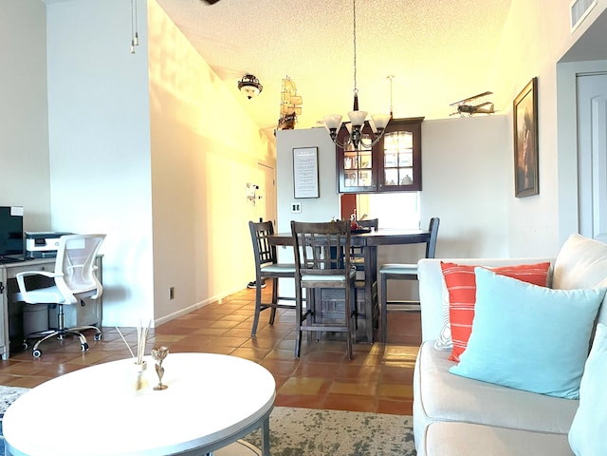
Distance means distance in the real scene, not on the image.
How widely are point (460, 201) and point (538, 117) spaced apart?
4.51ft

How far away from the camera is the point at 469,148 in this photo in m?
4.54

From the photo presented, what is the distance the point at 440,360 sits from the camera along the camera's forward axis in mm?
1639

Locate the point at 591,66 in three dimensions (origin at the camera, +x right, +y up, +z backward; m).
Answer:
(1.94, 1.09, -2.87)

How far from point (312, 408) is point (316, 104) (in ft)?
15.9

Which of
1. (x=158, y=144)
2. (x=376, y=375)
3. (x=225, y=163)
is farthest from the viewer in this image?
(x=225, y=163)

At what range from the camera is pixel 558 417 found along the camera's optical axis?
3.91 feet

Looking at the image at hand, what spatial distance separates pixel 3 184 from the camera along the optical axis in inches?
147

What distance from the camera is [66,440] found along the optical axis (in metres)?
1.12

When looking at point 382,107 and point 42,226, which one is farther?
point 382,107

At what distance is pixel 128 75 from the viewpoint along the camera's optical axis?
159 inches

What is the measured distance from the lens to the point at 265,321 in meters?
4.20

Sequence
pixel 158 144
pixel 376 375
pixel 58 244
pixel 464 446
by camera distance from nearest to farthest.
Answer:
1. pixel 464 446
2. pixel 376 375
3. pixel 58 244
4. pixel 158 144

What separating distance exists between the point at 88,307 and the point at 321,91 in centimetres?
391

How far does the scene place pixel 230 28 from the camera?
4.53m

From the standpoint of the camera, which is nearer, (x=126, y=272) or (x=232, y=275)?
(x=126, y=272)

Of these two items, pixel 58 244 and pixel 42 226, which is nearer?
pixel 58 244

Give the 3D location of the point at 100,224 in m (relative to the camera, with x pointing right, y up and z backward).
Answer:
(-1.98, 0.03, -4.14)

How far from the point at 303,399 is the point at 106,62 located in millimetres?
3631

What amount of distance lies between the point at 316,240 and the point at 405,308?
136 cm

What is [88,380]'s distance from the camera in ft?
5.09

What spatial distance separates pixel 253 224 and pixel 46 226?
2.15 metres

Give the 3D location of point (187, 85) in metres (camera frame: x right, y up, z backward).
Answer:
(-1.27, 1.56, -4.65)
